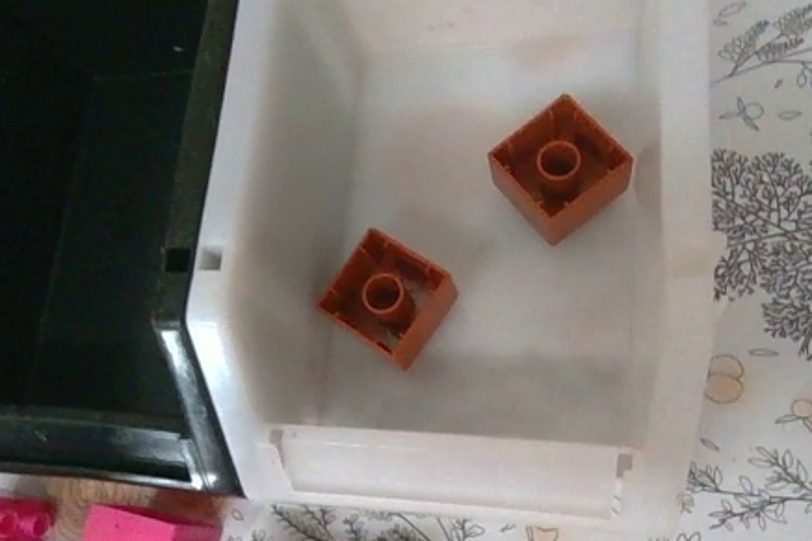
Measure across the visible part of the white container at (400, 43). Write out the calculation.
Actual size ≈ 12.0 cm
Edge pixels: (208, 190), (708, 227)
Size in the image = √((708 − 208)² + (227 − 190)²) = 501 px
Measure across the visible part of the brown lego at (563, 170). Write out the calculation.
Actual size ≈ 3.6 cm
Edge pixels: (525, 125), (597, 212)
Size in the image = √((597 − 525)² + (212 − 125)²) = 113 px
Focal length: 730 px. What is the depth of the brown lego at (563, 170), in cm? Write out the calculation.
Depth = focal length × actual size / size in the image = 730 × 3.6 / 113 = 23.3 cm
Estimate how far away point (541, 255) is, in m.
0.242
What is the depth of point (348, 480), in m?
0.202
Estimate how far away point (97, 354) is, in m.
0.273
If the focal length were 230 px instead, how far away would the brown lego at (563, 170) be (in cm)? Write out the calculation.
Depth = focal length × actual size / size in the image = 230 × 3.6 / 113 = 7.3 cm
